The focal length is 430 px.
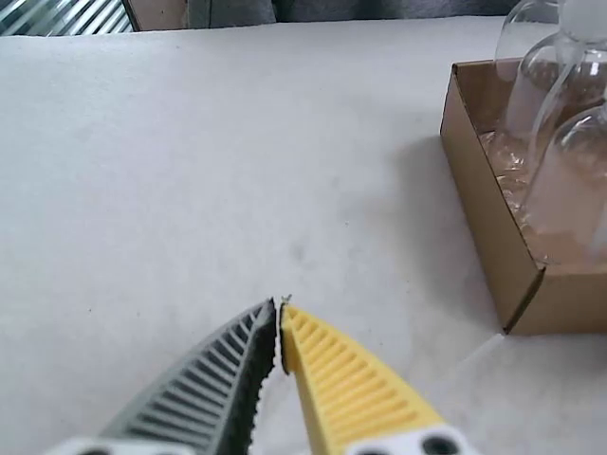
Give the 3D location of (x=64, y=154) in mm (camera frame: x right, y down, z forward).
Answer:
(-220, -67, 392)

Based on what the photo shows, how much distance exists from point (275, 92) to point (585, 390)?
1.160 feet

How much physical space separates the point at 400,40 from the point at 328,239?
0.972 feet

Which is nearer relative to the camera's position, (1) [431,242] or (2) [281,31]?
(1) [431,242]

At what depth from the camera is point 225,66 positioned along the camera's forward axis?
47.3cm

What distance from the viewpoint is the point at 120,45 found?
52.5 centimetres

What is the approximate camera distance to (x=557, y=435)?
214mm

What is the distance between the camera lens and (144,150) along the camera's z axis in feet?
1.269

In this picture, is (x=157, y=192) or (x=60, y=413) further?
(x=157, y=192)

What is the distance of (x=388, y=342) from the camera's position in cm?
25.2

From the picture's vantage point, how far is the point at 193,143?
1.272 feet

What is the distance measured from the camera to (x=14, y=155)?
397 millimetres

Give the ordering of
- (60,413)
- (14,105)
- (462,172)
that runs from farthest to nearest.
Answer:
(14,105) → (462,172) → (60,413)

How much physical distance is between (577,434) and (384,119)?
27.7 centimetres

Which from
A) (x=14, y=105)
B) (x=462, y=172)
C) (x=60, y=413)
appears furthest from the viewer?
(x=14, y=105)

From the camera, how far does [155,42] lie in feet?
1.722

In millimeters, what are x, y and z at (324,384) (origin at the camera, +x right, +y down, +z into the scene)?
(5, 37, 101)

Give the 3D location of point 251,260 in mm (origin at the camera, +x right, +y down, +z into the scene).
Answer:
(-37, 22, 297)

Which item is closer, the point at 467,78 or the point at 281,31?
the point at 467,78

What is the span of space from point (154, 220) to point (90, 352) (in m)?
0.107

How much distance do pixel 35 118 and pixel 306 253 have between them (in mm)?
334

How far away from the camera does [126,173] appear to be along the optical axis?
0.367m

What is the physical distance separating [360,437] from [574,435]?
7.42 inches
